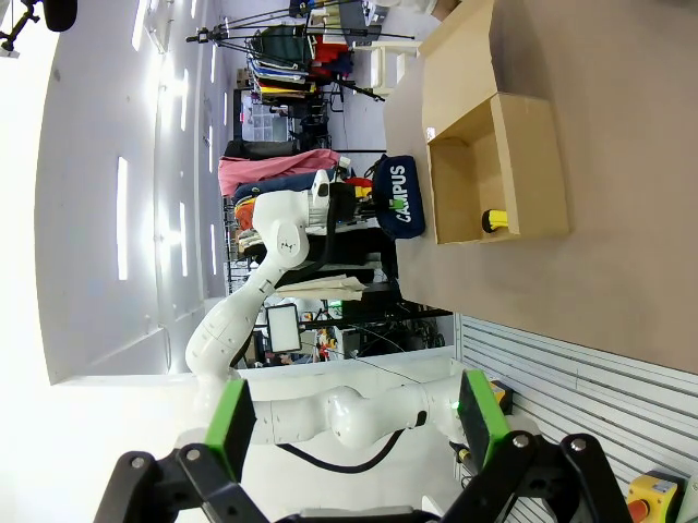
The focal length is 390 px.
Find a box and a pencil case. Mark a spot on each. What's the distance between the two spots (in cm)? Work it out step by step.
Box: at (525, 163), depth ≈ 43.3 cm
Pencil case: at (394, 196), depth ≈ 91.1 cm
Difference across the image ≈ 11.7 cm
Depth difference = 91.1 - 43.3 = 47.8 cm
Distance = sqrt(difference across the image^2 + depth difference^2) = sqrt(11.7^2 + 47.8^2) = 49.2 cm
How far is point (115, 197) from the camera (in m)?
2.869
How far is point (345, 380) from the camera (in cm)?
195.2
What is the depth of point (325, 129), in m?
6.694
